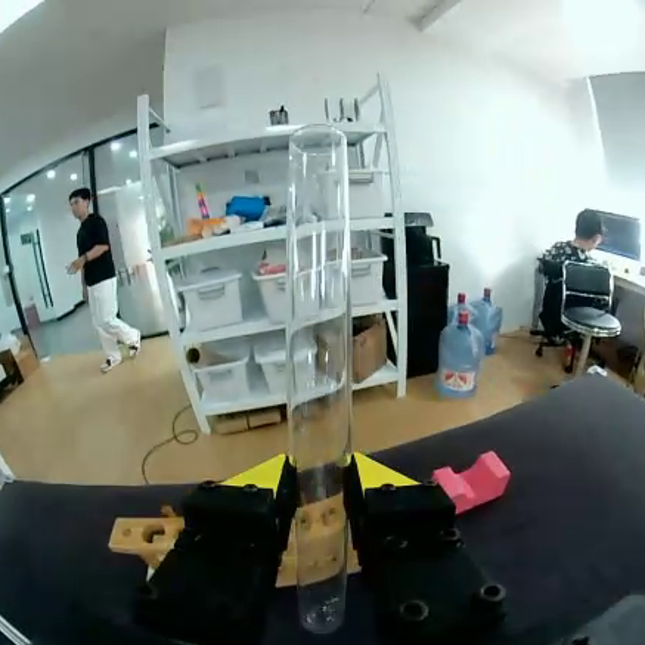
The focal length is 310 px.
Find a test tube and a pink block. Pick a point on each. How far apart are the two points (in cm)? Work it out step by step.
Test tube: at (316, 217), depth ≈ 9.7 cm
Pink block: at (481, 483), depth ≈ 28.6 cm
Offset in the image plane ≈ 25.8 cm
Depth offset = 28.6 - 9.7 = 18.9 cm
Total distance = sqrt(offset in the image plane^2 + depth offset^2) = sqrt(25.8^2 + 18.9^2) = 32.0 cm
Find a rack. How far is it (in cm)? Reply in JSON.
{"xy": [163, 191], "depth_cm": 148.8}
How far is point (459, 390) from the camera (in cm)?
166.6
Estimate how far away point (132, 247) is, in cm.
274.4
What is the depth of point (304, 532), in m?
0.093
